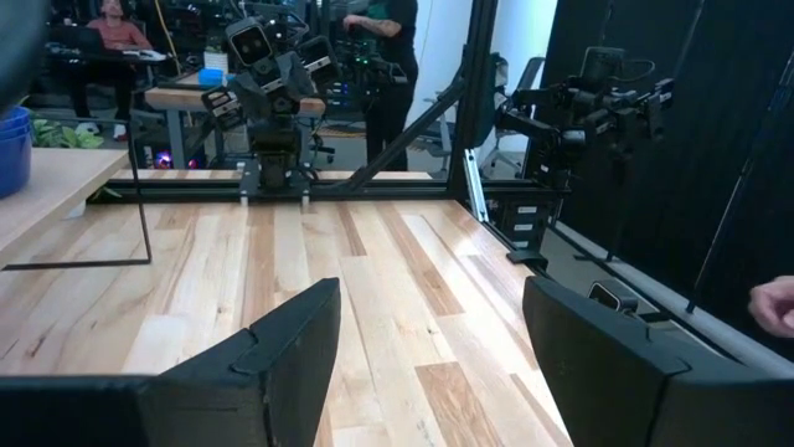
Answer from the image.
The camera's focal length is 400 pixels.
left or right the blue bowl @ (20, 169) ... left
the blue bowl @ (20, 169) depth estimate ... 0.33 m
